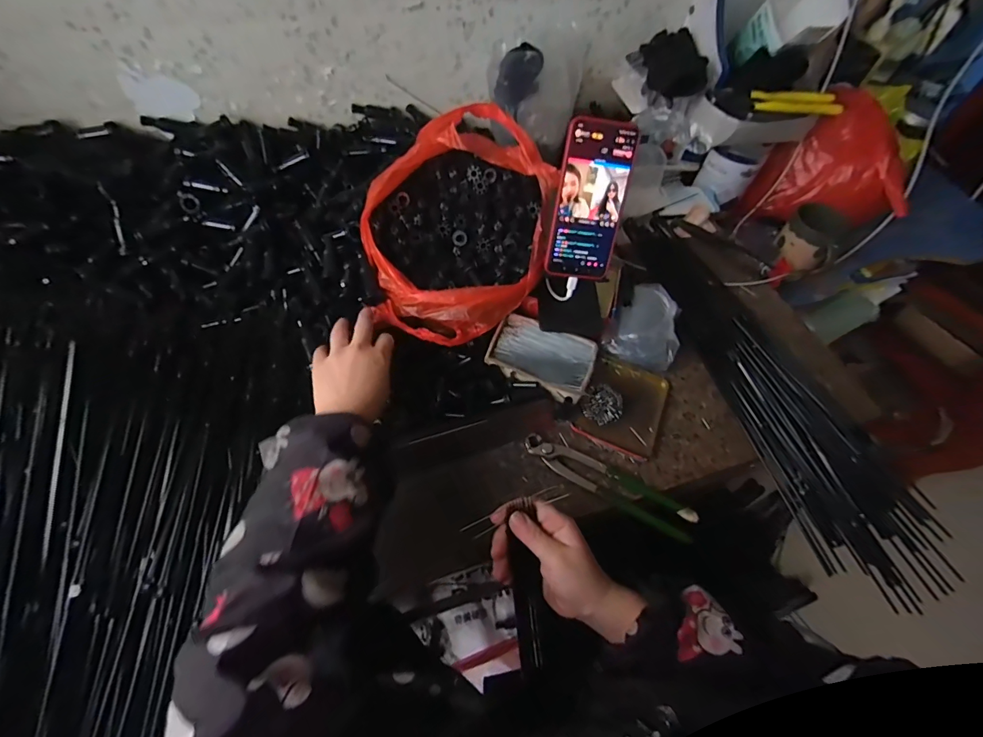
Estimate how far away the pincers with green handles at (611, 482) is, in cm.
47.5
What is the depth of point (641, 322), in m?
0.55
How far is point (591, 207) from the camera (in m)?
0.47
